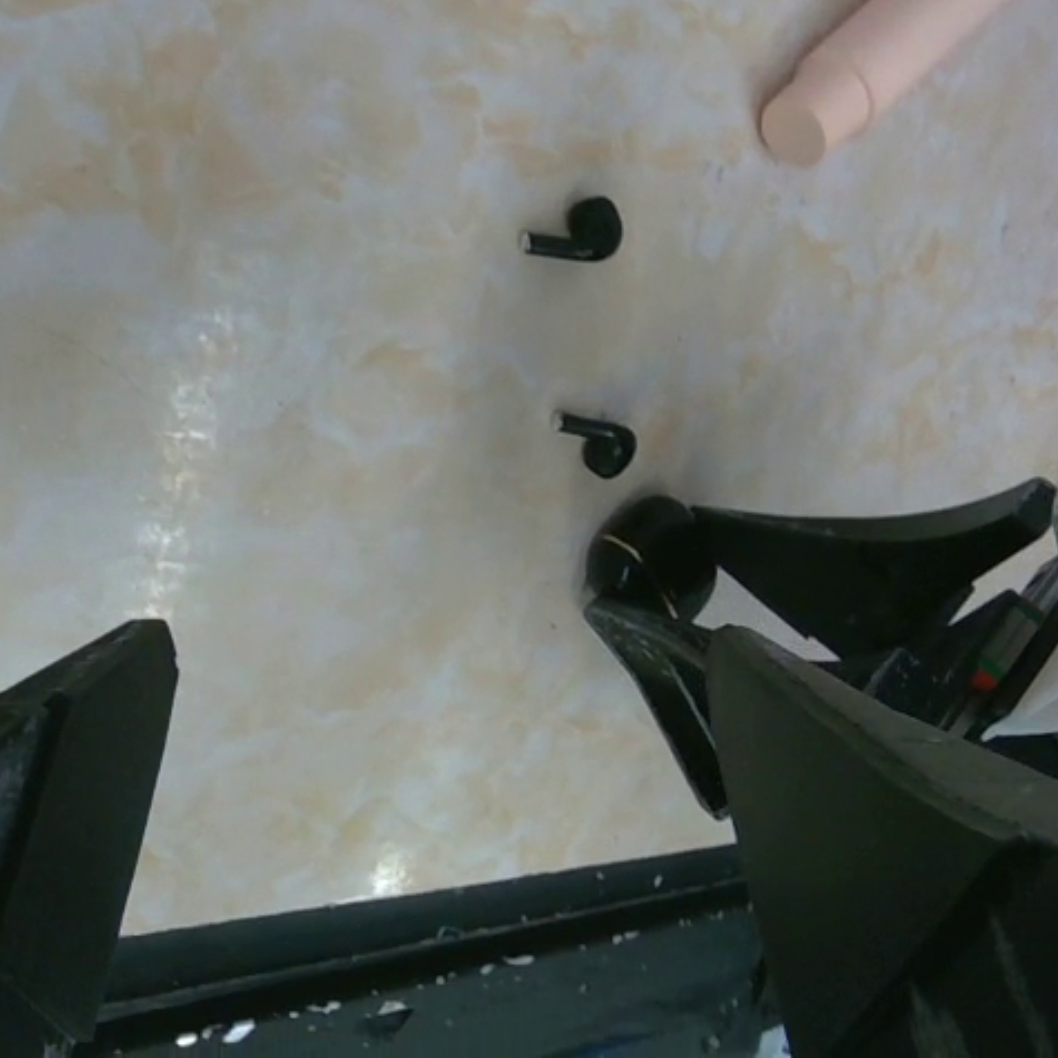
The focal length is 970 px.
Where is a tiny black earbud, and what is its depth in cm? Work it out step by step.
Position in the image: (595, 232)
Edges: (542, 255), (619, 216)
Size in the image = sqrt((619 - 542)^2 + (255 - 216)^2) = 86 px
Physical size: about 2.6 cm
Distance from the camera = focal length * physical size / size in the image = 970 * 2.6 / 86 = 29.3 cm
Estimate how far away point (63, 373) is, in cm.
21.8
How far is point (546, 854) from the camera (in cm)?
37.8
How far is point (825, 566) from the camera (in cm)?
31.3
